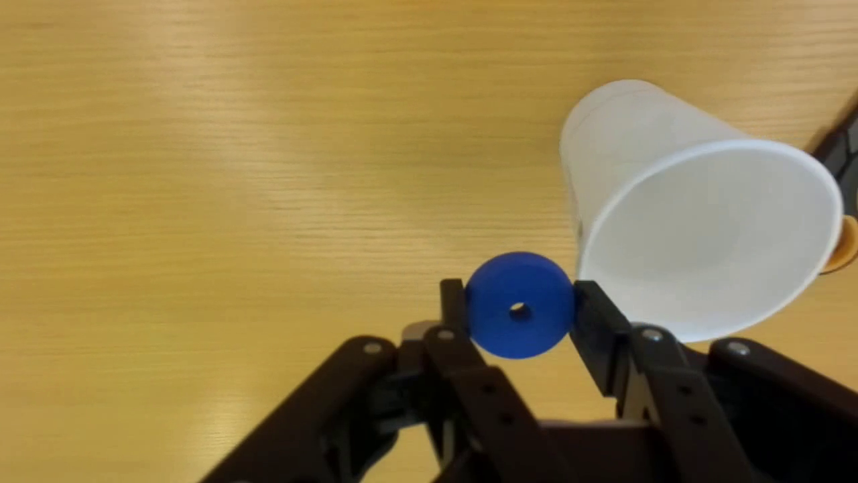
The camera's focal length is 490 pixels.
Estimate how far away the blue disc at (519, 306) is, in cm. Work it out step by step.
True span ≈ 3.6 cm
Endpoints: (519, 252), (519, 359)
Apparent span = 359 - 252 = 107 px
Distance = focal length × true span / apparent span = 490 × 3.6 / 107 = 16.5 cm
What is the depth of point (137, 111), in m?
0.258
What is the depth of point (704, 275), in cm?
20.3
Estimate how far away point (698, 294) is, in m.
0.199
